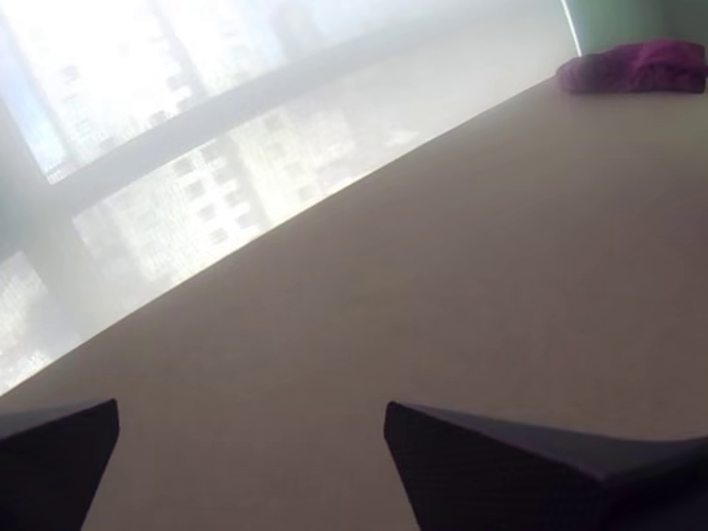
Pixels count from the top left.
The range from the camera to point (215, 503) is 196 mm.
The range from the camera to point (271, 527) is 178 mm.
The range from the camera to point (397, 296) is 310 mm.
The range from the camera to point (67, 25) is 490 mm.
